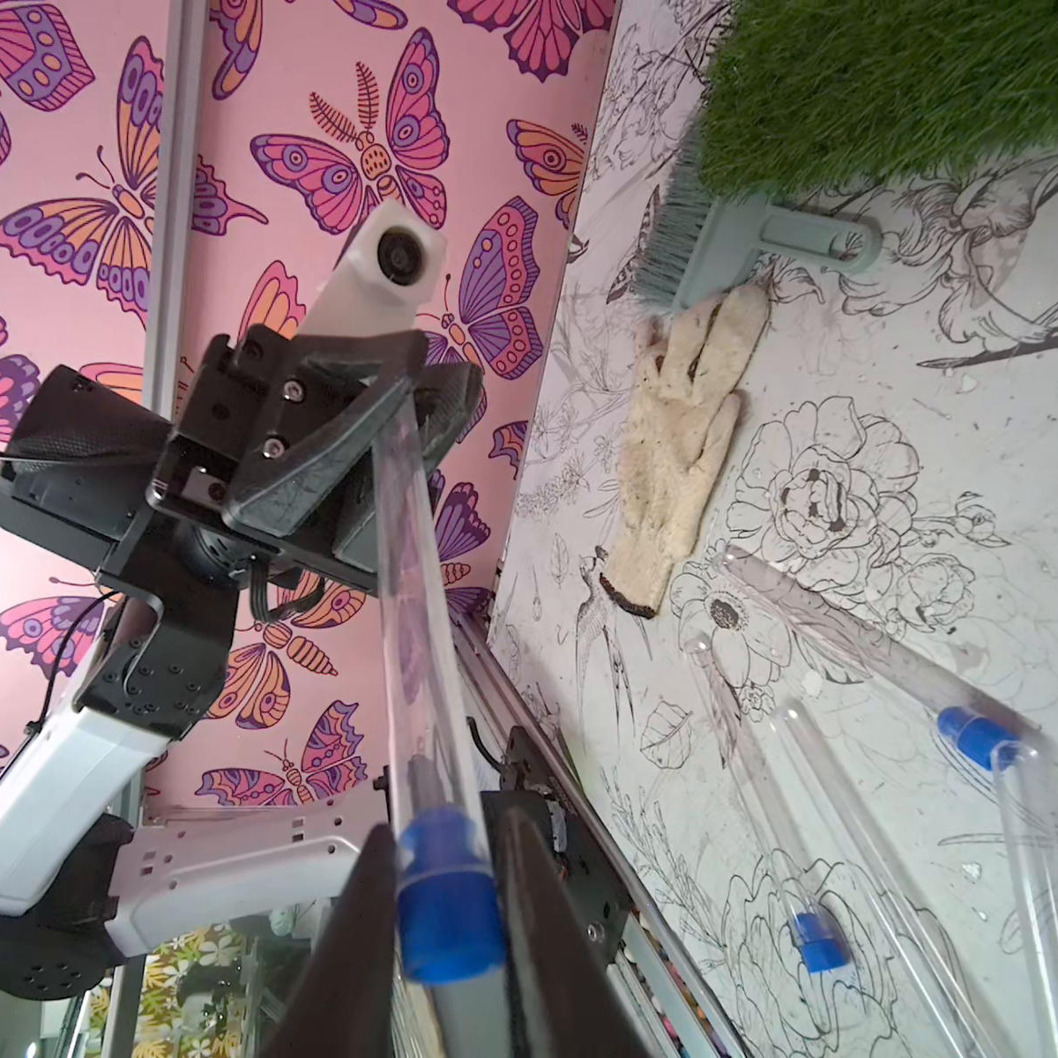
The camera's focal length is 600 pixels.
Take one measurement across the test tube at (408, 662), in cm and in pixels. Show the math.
Actual span ≈ 11.5 cm
Edge pixels: (375, 439), (457, 981)
Span in pixels = √((457 − 375)² + (981 − 439)²) = 548 px
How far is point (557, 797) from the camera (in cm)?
50.0
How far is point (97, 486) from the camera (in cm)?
24.8
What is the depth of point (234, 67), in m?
0.573
